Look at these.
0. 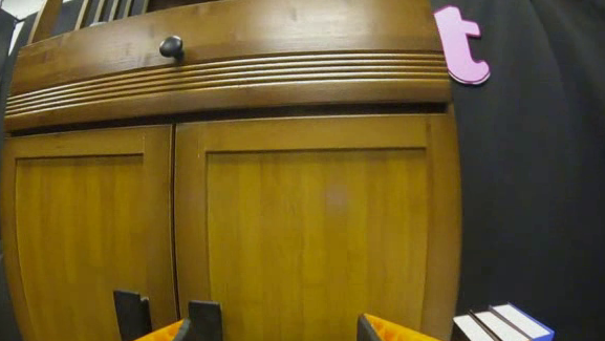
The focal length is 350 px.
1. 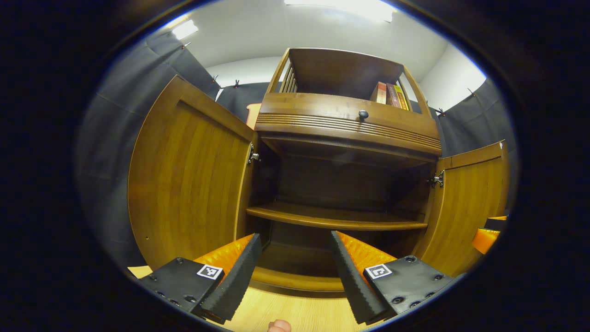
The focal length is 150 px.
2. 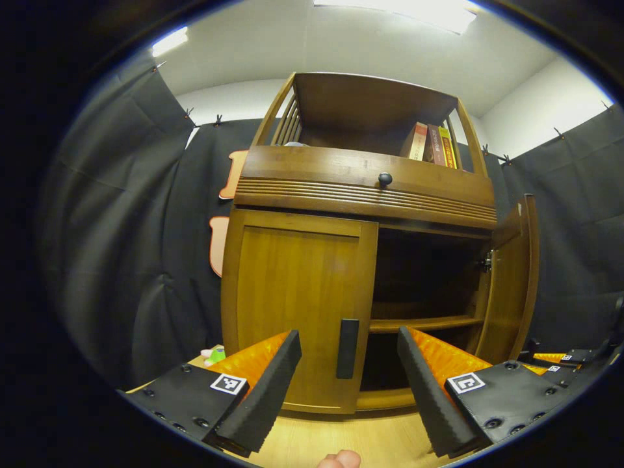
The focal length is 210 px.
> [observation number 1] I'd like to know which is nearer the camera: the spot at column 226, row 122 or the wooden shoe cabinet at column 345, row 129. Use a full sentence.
When the spot at column 226, row 122 and the wooden shoe cabinet at column 345, row 129 are compared by distance to the camera, the closer is the spot at column 226, row 122.
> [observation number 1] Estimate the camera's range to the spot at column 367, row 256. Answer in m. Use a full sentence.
From the lens, the spot at column 367, row 256 is about 0.082 m away.
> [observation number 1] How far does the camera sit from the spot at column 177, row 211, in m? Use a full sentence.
The spot at column 177, row 211 appears at a camera distance of 0.168 m.
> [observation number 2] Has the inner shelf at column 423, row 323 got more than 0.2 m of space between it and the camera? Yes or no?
yes
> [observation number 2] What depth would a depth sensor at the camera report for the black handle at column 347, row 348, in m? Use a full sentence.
The estimated depth of the black handle at column 347, row 348 from the camera is 0.300 m.
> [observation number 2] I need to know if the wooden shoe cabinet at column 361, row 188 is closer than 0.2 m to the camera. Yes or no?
no
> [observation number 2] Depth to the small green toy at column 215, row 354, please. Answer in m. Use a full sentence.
The range from the camera to the small green toy at column 215, row 354 is 0.555 m.
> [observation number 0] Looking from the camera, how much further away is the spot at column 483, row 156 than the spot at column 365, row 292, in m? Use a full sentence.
The depth of the spot at column 483, row 156 exceeds that of the spot at column 365, row 292 by 0.516 m.
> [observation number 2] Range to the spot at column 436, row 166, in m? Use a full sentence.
The camera is separated from the spot at column 436, row 166 by 0.369 m.
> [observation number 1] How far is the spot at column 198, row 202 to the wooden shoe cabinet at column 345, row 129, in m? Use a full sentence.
Going straight from the spot at column 198, row 202 to the wooden shoe cabinet at column 345, row 129 covers 0.368 m.
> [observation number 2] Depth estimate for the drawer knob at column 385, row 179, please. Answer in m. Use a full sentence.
The drawer knob at column 385, row 179 is at a depth of 0.350 m.
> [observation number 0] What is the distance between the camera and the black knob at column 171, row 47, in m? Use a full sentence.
As far as I can tell, the black knob at column 171, row 47 is 0.317 m from the camera.
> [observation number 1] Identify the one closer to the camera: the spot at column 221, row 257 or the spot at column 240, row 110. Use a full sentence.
Between the spot at column 221, row 257 and the spot at column 240, row 110, the one that comes first in depth is the spot at column 221, row 257.
